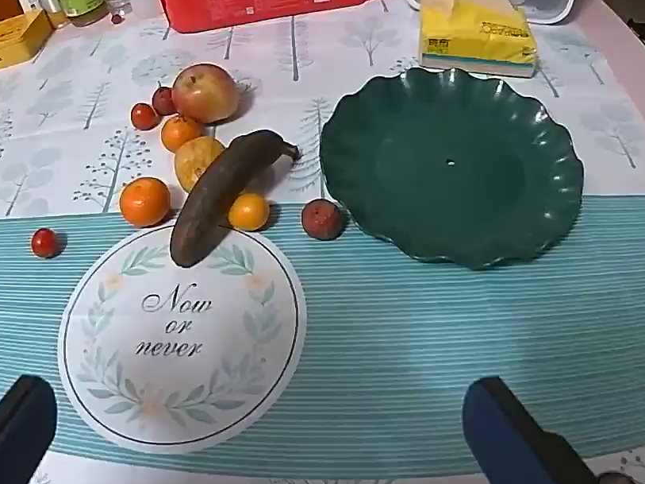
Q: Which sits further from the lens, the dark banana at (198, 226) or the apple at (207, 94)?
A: apple
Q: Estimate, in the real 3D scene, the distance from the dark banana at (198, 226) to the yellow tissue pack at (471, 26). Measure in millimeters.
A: 366
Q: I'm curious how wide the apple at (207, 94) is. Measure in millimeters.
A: 67
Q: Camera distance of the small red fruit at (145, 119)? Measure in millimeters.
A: 509
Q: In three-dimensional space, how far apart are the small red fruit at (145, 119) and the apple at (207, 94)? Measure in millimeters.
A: 86
